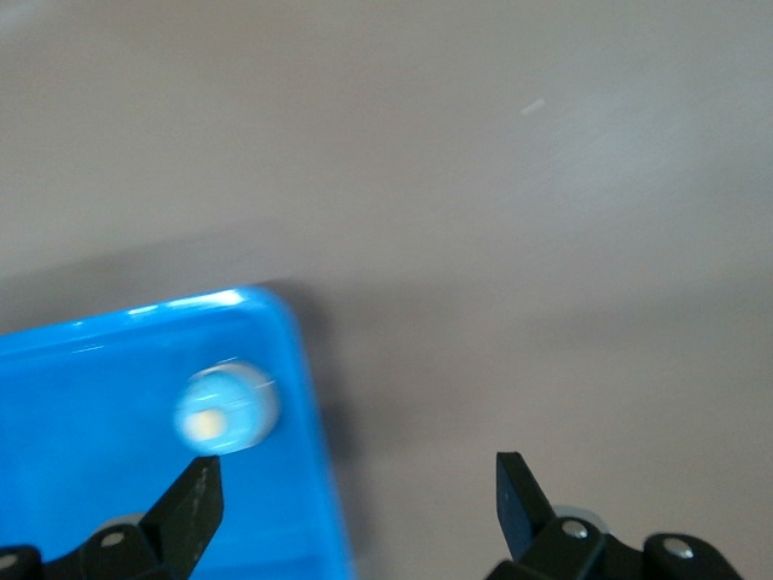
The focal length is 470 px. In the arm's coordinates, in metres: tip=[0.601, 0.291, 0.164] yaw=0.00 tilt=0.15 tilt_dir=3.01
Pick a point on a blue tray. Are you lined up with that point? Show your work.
Blue tray: pixel (92, 450)
Spot straight below the gripper: (407, 353)
Gap right in the image ≈ -0.251 m
Gap up in the image ≈ -0.082 m
Image right, in the arm's axes = (cos(yaw), sin(yaw)) = (cos(0.00), sin(0.00)) = (1.000, 0.000)
Image up, in the arm's axes = (-sin(yaw), cos(yaw)) = (0.000, 1.000)
Move = gap right × image right + gap up × image up = -0.251 × (1.000, 0.000) + (-0.082) × (0.000, 1.000) = (-0.251, -0.082) m
New position = tip + move = (0.601, 0.291) + (-0.251, -0.082) = (0.350, 0.209) m
Length of the move = √((-0.251)² + (-0.082)²) = 0.264 m
Lined up (within 0.02 m)? 0.264 ≥ 0.02, so no
